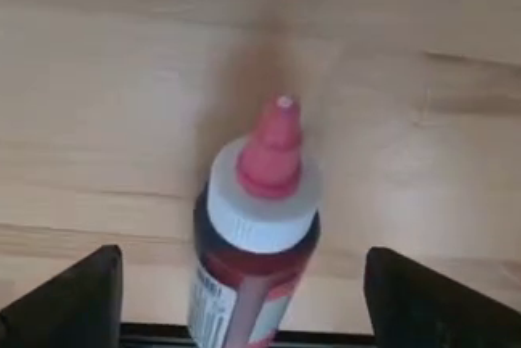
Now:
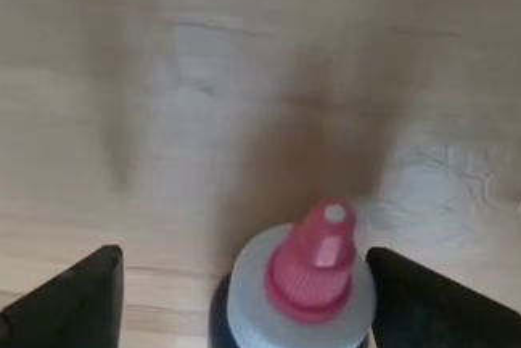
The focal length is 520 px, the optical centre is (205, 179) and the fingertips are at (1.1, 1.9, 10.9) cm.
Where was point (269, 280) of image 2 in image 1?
[239, 169]
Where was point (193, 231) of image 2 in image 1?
[174, 151]
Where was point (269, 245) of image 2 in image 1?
[238, 145]
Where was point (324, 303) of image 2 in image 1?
[282, 179]
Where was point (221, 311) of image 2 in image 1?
[203, 209]
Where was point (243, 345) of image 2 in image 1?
[223, 230]
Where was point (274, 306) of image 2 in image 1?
[244, 188]
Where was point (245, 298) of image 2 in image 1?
[222, 184]
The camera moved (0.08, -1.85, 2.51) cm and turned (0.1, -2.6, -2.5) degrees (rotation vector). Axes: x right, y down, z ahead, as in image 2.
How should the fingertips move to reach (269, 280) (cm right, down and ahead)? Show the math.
In image 1: (239, 169)
Lens distortion: small
Corrected for the turn = (239, 169) rotated by (-0.1, 2.6, 2.5) degrees = (263, 172)
Disparity in y = 172 - 280 = -108 px
Pixels from centre = 172 - 179 = -7 px
Depth = (focal length * move down - pixels from centre * move ahead) / disparity = (520 * (-1.85) - (-7) * 2.51) / (-108) = (-962 - (-17.57)) / (-108) = -944.43 / (-108) = 8.7 cm
Right of the camera = (x - centre x) * depth / focal length = (269 - 205) * 8.7 / 520 = 1.1 cm
Down from the camera = (y - centre y) * depth / focal length = (280 - 179) * 8.7 / 520 = 1.7 cm
Offset = (right, down, depth) - fingertips = (1.1, 1.7, 8.7) - (1.1, 1.9, 10.9) = (0.0, -0.2, -2.2) cm
Would the fingertips close on that exact spot? yes
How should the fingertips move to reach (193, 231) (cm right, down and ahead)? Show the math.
In image 1: (174, 151)
Lens distortion: small
Corrected for the turn = (174, 151) rotated by (-0.1, 2.6, 2.5) degrees = (199, 151)
Disparity in y = 151 - 231 = -80 px
Pixels from centre = 151 - 179 = -28 px
Depth = (focal length * move down - pixels from centre * move ahead) / disparity = (520 * (-1.85) - (-28) * 2.51) / (-80) = (-962 - (-70.28)) / (-80) = -891.72 / (-80) = 11.1 cm
Right of the camera = (x - centre x) * depth / focal length = (193 - 205) * 11.1 / 520 = -0.3 cm
Down from the camera = (y - centre y) * depth / focal length = (231 - 179) * 11.1 / 520 = 1.1 cm
Offset = (right, down, depth) - fingertips = (-0.3, 1.1, 11.1) - (1.1, 1.9, 10.9) = (-1.4, -0.8, 0.2) cm
Would the fingertips close on that exact spot? maybe
